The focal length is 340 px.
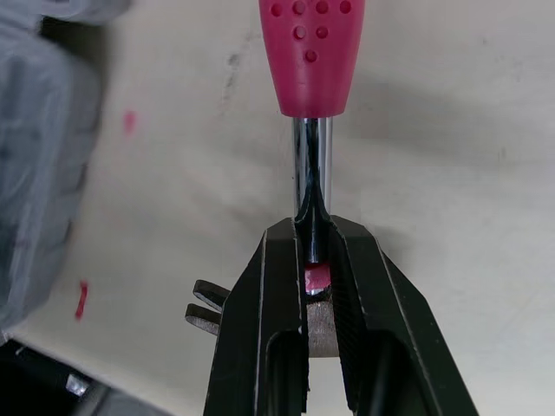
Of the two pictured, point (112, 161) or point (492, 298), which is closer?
point (492, 298)

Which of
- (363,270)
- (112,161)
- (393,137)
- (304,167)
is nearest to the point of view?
(363,270)

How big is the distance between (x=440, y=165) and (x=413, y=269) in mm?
38

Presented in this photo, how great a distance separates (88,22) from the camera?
4.67 inches

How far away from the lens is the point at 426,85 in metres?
0.109

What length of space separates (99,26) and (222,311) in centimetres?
12.4

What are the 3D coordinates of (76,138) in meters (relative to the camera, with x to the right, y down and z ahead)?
(-0.078, -0.027, 0.129)

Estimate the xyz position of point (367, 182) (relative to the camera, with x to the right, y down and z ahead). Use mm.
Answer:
(31, -9, 119)

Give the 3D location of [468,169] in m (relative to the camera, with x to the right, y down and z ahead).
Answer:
(0.064, -0.013, 0.112)

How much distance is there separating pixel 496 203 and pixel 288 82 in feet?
0.273

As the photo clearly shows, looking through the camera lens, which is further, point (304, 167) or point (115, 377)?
point (115, 377)

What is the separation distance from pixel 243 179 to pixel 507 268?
99 millimetres

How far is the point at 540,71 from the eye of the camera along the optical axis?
4.06 inches

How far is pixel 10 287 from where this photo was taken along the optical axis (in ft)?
0.480

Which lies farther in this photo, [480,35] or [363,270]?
[480,35]

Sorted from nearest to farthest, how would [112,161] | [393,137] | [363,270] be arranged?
[363,270], [393,137], [112,161]

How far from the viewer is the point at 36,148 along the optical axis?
139mm

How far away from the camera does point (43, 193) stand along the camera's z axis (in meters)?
0.129

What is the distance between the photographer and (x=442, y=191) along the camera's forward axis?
0.378 feet

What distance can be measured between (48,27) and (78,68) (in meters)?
0.021

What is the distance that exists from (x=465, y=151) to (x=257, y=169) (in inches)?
2.84

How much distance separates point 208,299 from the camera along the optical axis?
4.62 inches

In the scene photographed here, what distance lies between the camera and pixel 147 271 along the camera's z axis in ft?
0.480
